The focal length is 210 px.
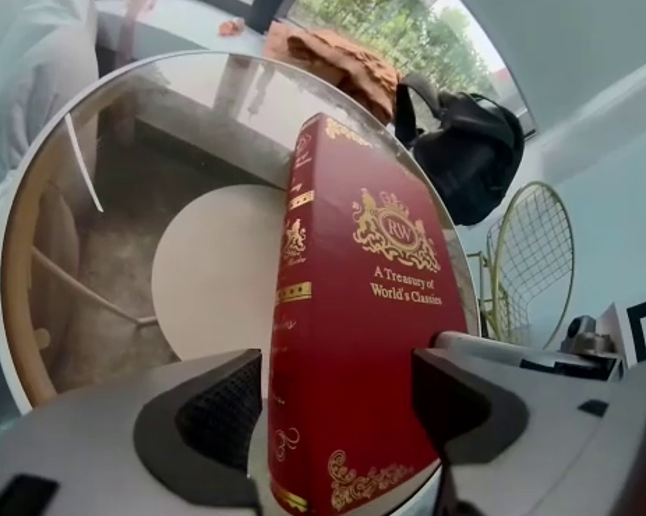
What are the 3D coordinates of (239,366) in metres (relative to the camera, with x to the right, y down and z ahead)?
(-0.031, 0.039, 0.071)

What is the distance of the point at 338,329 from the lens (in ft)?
0.343

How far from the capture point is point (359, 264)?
12.7cm

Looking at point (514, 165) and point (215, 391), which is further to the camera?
point (514, 165)

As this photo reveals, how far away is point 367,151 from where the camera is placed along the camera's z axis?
18.1 centimetres

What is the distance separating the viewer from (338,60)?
33.4 cm

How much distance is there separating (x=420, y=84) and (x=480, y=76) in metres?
1.579

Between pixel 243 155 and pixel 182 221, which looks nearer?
pixel 182 221

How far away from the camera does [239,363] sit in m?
0.073

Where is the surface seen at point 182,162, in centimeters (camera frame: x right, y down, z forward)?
(-43.0, -28.3, 54.4)

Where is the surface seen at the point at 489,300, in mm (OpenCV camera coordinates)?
(436, 118, 463)

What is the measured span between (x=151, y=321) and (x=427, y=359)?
56.0cm

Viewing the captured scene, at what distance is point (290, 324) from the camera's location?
100 mm

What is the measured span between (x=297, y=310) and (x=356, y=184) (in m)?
0.103

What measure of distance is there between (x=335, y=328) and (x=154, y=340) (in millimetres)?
508

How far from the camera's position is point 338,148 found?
158 mm

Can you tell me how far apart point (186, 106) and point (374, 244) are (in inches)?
22.02

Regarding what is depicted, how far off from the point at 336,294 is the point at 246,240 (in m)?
0.343

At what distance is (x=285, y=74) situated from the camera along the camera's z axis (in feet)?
0.945

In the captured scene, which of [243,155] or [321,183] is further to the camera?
[243,155]

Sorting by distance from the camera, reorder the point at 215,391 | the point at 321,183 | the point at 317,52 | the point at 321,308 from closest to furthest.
the point at 215,391 → the point at 321,308 → the point at 321,183 → the point at 317,52

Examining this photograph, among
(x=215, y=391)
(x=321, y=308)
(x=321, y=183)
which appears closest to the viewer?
(x=215, y=391)

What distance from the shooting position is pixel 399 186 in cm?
16.0
